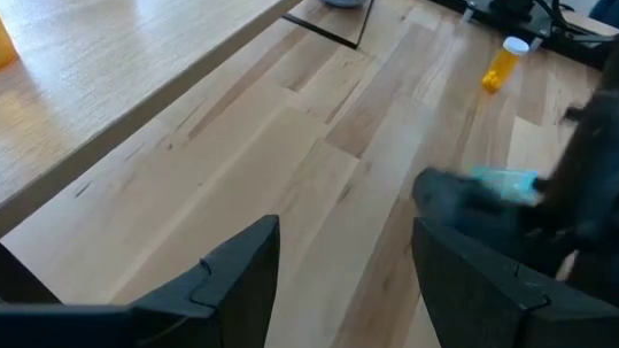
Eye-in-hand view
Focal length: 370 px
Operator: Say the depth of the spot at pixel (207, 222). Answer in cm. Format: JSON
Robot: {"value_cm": 27.9}
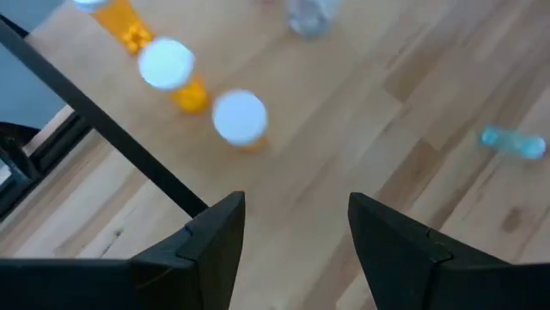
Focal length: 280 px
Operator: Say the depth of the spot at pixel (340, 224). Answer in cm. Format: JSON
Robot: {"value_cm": 34.0}
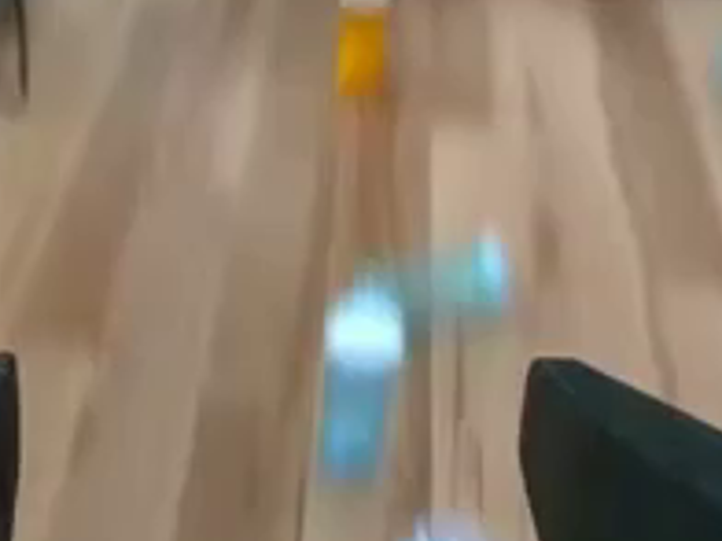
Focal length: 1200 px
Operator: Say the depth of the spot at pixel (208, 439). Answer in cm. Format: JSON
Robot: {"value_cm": 44.5}
